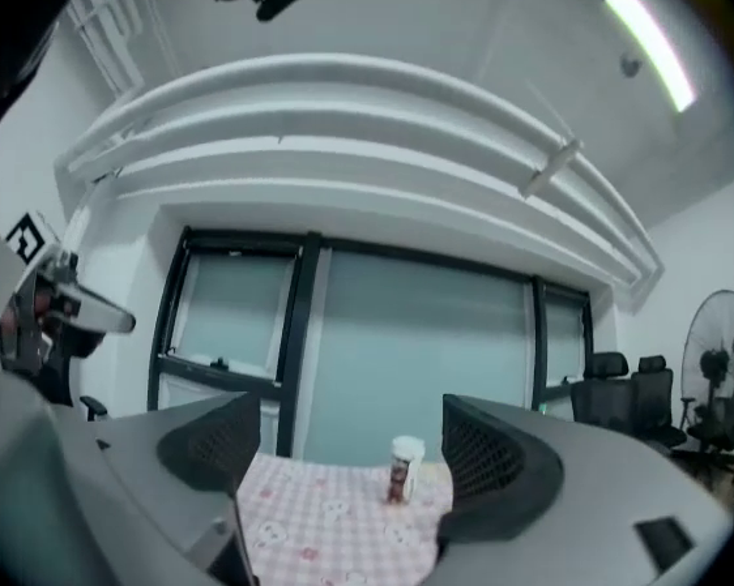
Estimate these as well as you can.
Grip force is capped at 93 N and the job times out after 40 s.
Q1. Is the spot at column 251, row 282 farther from the camera than the white-lidded jar at column 402, row 469?
A1. Yes

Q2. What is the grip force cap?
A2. The grip force is capped at 93 N.

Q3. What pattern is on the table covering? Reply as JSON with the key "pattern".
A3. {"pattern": "checked with small cartoon figures"}

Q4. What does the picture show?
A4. A fisheye view between two gripper jaws shows a small white-topped container on a covered table, with dark-framed windows, office chairs and a fan behind it.

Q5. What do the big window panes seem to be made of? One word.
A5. Glass

